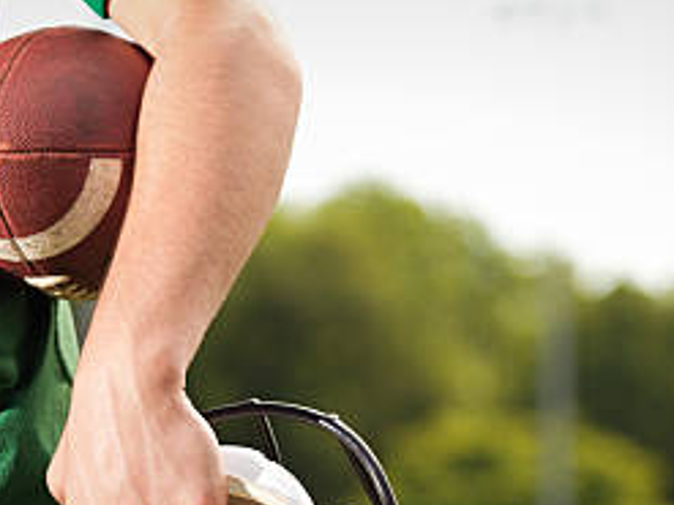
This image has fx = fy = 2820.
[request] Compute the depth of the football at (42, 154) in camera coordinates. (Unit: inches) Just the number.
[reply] 72.3
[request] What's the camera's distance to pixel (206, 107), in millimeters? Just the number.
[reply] 1619
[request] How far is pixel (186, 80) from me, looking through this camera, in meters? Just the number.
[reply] 1.631
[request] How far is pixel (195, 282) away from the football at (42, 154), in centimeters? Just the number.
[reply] 26.8
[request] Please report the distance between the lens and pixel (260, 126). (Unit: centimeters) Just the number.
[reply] 162.2
